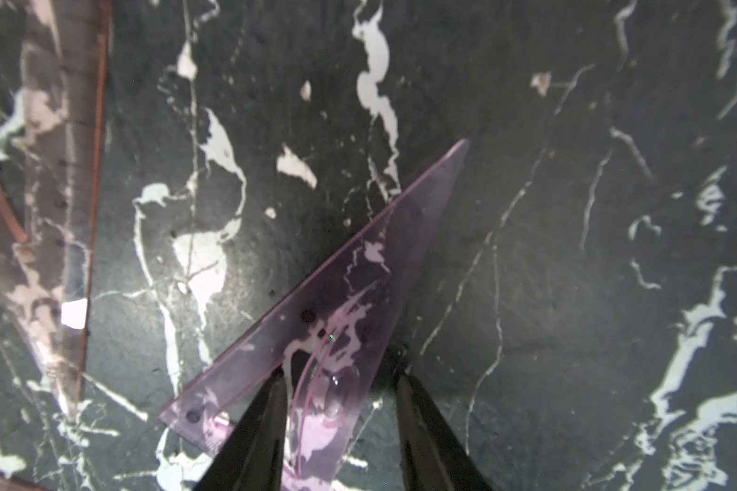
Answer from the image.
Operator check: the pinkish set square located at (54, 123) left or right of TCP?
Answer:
left
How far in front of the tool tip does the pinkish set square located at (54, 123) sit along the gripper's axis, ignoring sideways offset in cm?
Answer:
approximately 1.1 centimetres
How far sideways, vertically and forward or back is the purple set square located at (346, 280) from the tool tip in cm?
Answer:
left 0.0 centimetres / up 3.4 centimetres / forward 0.7 centimetres
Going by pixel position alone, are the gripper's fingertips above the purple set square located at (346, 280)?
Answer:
no
